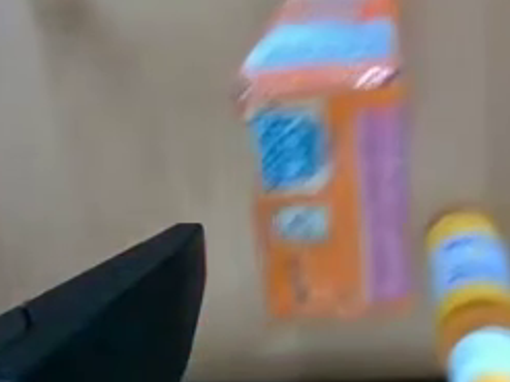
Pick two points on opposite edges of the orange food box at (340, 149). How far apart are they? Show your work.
Actual size ≈ 3.6 cm
Edges: (253, 154), (404, 146)
Apparent size = √((404 − 253)² + (154 − 146)²) = 151 px
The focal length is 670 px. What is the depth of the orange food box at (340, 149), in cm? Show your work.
Depth = focal length × actual size / apparent size = 670 × 3.6 / 151 = 16.0 cm
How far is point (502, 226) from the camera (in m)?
0.31
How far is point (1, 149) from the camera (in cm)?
30.0
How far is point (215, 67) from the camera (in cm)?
28.2
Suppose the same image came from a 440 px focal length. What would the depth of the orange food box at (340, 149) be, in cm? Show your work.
Depth = focal length × actual size / apparent size = 440 × 3.6 / 151 = 10.5 cm
